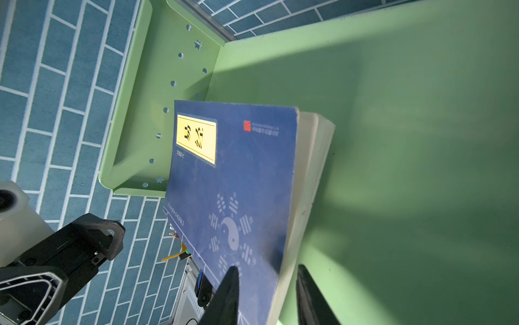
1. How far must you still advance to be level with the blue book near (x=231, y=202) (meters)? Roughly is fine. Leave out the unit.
0.04
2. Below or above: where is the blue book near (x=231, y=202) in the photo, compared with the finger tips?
above
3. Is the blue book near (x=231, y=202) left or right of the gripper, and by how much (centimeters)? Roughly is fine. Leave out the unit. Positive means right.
-2
